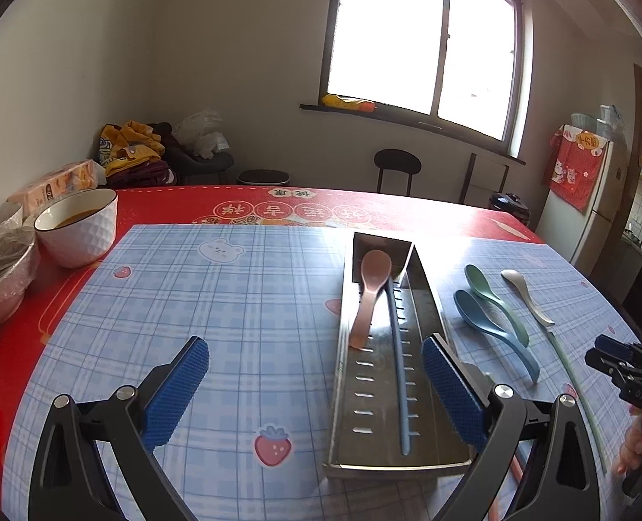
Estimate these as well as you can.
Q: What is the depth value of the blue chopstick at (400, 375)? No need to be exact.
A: ~202 millimeters
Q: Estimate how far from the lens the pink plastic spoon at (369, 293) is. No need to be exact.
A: ~267 millimeters
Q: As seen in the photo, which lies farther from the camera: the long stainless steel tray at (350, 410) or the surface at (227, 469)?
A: The long stainless steel tray at (350, 410)
